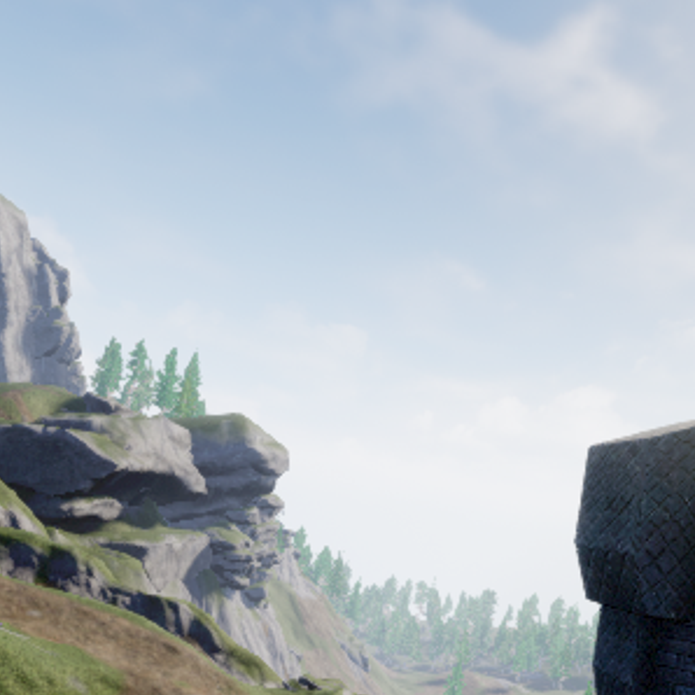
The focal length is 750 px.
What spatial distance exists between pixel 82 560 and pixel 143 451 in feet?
87.5

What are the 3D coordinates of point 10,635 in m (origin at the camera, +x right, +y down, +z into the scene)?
(-16.34, 14.75, 39.30)

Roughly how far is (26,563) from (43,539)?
2.45 m

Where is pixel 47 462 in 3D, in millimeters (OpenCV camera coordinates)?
(-27557, 11968, 77174)

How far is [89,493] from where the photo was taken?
78663 millimetres

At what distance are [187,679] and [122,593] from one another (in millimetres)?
17460

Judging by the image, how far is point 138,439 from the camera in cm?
8520

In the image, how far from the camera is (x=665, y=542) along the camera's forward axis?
6888mm

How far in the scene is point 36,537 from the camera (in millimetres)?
59203

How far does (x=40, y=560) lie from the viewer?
57.5 m

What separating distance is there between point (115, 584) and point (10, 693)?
76.9 ft

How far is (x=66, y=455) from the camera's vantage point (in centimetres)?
7753

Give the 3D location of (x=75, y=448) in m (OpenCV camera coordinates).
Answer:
(-25.28, 10.76, 77.94)

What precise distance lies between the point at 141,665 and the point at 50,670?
5.76 meters

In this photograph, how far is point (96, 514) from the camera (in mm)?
78798

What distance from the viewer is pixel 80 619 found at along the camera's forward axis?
4631cm

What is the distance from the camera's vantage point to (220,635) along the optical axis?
5749 cm
